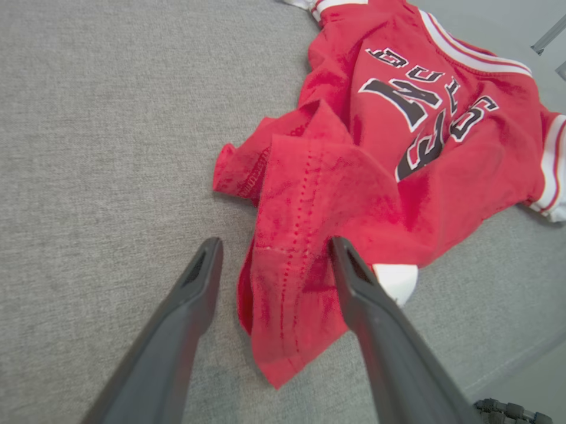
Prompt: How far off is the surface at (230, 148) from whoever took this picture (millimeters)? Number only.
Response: 159

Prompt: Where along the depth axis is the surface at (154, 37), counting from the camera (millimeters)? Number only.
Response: 190

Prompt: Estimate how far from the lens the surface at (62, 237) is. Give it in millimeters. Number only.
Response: 124

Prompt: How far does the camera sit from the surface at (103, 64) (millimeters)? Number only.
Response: 168

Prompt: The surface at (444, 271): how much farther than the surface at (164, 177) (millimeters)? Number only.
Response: 43

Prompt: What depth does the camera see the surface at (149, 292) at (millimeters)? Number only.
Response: 128

